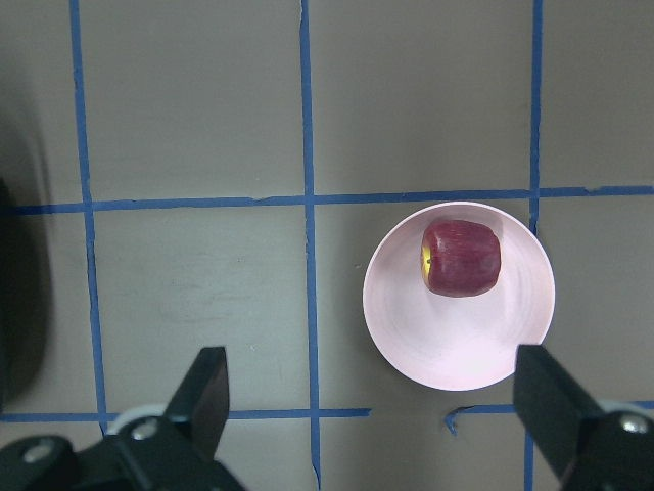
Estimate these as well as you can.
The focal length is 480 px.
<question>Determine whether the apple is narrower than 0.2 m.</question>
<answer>Yes.</answer>
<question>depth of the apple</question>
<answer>0.43 m.</answer>
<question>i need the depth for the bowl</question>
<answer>0.51 m.</answer>
